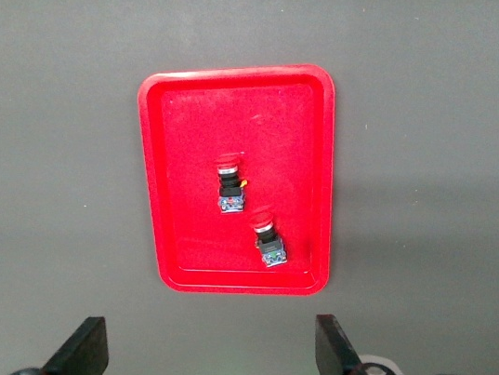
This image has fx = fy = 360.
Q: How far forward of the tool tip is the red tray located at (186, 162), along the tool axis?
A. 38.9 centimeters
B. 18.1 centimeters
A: A. 38.9 centimeters
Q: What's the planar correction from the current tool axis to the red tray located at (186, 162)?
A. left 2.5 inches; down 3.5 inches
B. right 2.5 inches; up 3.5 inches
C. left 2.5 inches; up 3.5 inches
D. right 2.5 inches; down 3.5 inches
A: C. left 2.5 inches; up 3.5 inches
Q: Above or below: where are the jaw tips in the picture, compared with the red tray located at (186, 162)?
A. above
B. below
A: B. below
